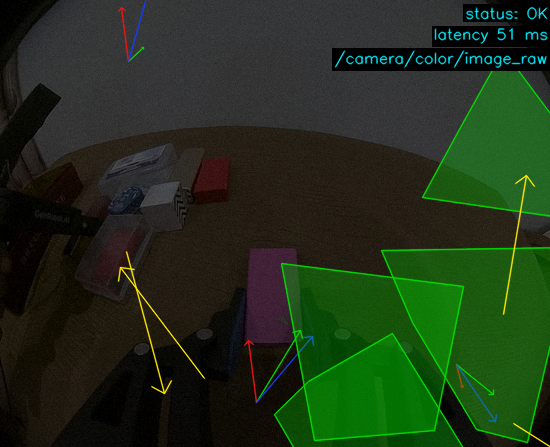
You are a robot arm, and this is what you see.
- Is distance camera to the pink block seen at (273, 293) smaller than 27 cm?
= Yes.
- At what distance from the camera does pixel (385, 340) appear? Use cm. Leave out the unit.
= 10.2
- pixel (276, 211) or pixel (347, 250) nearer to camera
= pixel (347, 250)
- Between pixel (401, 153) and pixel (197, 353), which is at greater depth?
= pixel (401, 153)
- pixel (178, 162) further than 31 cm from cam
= No.
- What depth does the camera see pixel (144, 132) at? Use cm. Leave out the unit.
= 34.2
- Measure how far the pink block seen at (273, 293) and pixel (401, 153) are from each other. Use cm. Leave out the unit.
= 28.3
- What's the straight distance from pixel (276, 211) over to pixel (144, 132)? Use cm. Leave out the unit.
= 36.9
